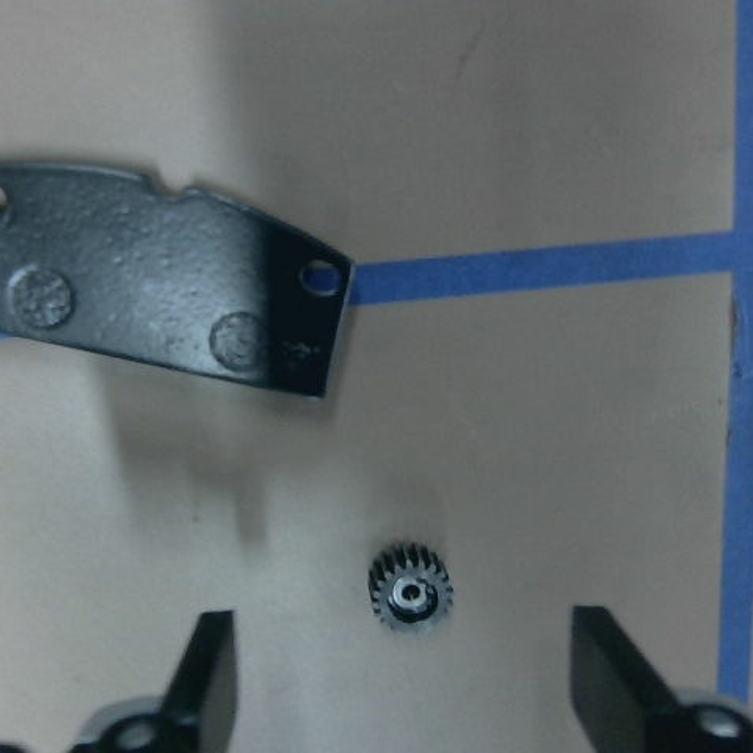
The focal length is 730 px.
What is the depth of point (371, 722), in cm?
20.9
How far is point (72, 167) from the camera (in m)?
0.161
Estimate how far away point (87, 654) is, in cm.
19.7
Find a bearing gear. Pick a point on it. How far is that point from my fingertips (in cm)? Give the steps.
Where the fingertips would meet: pixel (400, 639), depth ~ 16.0 cm
Bearing gear: pixel (408, 576), depth ~ 19.3 cm
Forward = object depth - fingertip depth = 19.3 - 16.0 = 3.3 cm
Right of the fingertips ~ 0.4 cm
Down from the fingertips ~ -0.5 cm
Distance = sqrt(forward**2 + right**2 + down**2) = sqrt(3.3**2 + 0.4**2 + (-0.5)**2) = 3.4 cm
